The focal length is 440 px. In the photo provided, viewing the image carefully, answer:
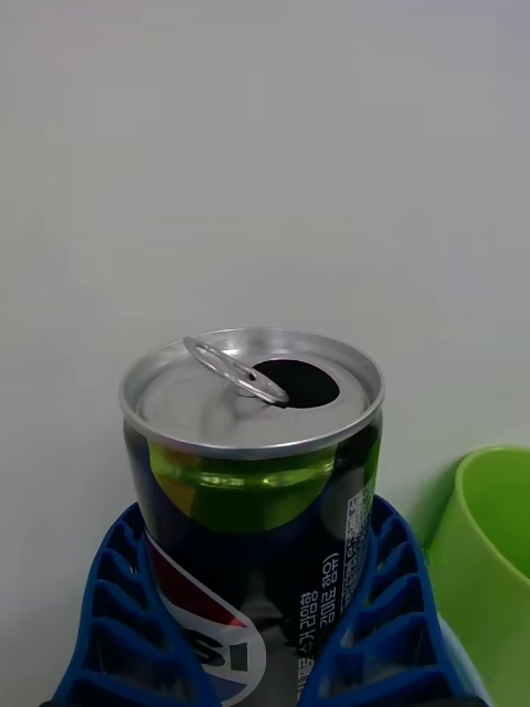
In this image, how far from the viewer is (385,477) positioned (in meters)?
0.293

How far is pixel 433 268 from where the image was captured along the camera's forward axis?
0.215 metres

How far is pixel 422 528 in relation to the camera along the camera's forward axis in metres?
0.347

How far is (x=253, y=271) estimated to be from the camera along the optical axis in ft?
0.572

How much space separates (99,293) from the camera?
154mm

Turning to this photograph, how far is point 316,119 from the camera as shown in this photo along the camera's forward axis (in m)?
0.156

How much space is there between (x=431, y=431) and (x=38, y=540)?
236 mm

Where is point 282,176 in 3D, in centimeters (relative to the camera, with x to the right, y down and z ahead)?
(0.7, -6.7, 16.0)

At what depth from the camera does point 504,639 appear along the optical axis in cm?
26.4

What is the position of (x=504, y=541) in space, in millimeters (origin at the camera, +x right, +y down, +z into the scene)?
(197, 152, 352)

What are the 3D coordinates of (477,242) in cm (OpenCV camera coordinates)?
(10.9, -5.8, 21.9)

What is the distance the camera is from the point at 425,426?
283 mm

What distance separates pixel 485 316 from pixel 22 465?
9.81 inches

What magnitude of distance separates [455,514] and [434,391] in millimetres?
91

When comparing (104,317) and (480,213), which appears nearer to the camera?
(104,317)

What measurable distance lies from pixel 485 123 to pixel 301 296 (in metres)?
0.109

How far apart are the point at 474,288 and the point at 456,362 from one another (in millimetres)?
49

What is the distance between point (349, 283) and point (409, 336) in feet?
0.186

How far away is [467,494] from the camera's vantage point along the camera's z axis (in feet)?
1.070

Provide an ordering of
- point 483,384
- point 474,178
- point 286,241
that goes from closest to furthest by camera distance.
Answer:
point 286,241, point 474,178, point 483,384

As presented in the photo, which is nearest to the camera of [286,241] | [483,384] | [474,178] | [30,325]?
[30,325]

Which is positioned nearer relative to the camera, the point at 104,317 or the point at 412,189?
the point at 104,317
